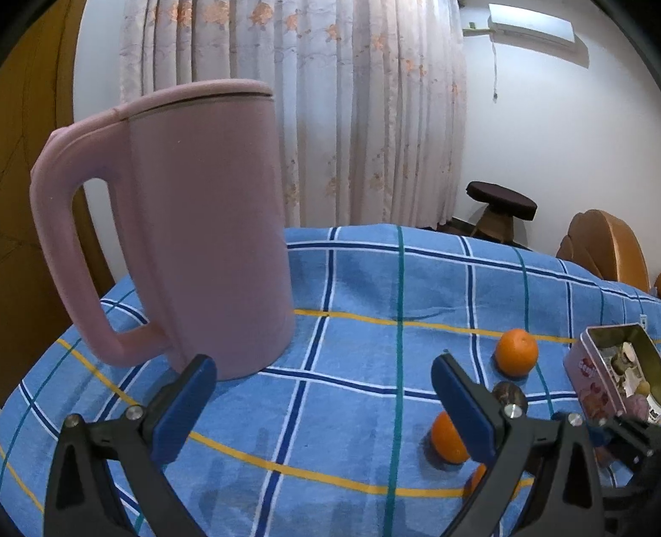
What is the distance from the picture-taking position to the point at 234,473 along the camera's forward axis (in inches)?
4.77

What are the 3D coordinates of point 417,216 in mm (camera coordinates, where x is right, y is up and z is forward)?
(676, 405, 1909)

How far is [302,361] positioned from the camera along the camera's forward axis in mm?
211

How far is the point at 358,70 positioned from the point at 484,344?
122.1 cm

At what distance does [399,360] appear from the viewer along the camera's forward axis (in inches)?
8.30

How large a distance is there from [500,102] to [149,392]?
2.74 meters

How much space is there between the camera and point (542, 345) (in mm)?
212

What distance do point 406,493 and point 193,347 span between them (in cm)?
18.2

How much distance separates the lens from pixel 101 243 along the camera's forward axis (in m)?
0.55

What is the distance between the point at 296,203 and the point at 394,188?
691 mm

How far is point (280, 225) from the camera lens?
0.636 feet

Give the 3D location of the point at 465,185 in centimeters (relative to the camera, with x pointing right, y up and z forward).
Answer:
(131.6, 81.8, 219.5)

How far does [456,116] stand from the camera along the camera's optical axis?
5.715ft

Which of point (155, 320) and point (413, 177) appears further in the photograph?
point (413, 177)

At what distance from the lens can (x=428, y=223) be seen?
205.8 centimetres

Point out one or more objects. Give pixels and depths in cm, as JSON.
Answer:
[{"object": "blue checked cloth", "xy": [356, 290], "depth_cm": 27.3}, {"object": "pink jug", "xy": [195, 230], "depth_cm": 13.3}]

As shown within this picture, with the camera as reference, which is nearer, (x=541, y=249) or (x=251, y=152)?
(x=251, y=152)

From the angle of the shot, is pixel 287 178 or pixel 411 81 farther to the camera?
pixel 411 81
